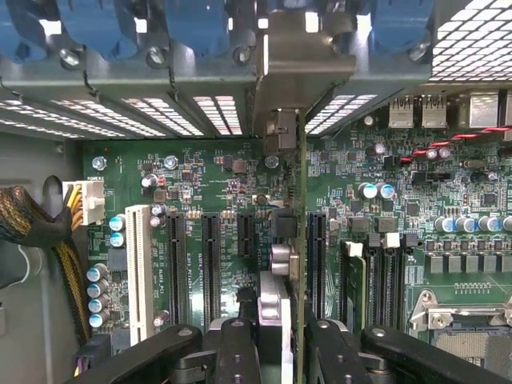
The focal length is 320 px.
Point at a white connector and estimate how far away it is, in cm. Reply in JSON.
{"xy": [93, 190], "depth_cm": 17.1}
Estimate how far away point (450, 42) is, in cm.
10.3
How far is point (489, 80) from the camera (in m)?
0.145
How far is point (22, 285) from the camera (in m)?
0.146
